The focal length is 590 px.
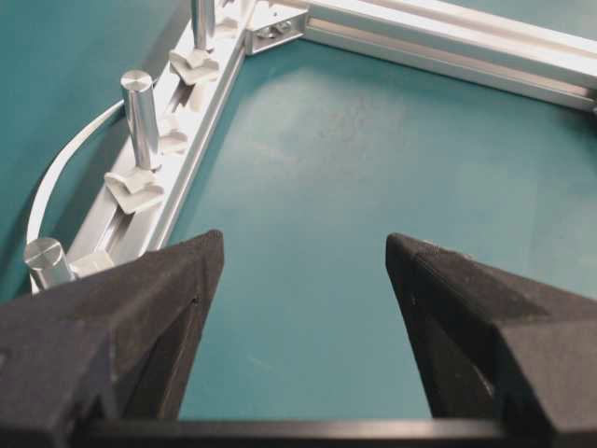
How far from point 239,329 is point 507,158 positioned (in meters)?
0.186

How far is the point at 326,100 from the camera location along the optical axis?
350mm

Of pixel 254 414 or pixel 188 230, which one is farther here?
pixel 188 230

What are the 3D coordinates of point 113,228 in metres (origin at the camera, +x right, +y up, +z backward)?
(-0.075, -0.003, -0.255)

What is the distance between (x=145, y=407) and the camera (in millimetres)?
122

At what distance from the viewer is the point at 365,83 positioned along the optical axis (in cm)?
36.1

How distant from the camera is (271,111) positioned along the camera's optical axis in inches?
13.41

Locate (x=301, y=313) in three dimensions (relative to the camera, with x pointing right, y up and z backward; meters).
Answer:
(0.007, -0.043, -0.277)

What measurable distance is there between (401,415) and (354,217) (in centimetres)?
10.1

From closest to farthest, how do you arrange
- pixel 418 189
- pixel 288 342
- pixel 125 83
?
pixel 125 83 < pixel 288 342 < pixel 418 189

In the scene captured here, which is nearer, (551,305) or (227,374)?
(551,305)

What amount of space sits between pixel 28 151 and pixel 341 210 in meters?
0.166

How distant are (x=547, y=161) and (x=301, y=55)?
159 mm

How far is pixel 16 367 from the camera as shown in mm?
89

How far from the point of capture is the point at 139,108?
0.237 metres

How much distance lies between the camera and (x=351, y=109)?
0.348 m

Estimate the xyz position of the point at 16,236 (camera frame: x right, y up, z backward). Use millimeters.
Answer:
(-129, -8, -281)

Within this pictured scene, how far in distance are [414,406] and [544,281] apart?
3.88 inches

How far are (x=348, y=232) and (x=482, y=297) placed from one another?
7.71 inches

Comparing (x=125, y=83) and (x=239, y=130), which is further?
(x=239, y=130)

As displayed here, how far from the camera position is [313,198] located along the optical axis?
31.1 centimetres

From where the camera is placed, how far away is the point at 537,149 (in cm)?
34.8

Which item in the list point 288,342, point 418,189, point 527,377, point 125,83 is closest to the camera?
point 527,377
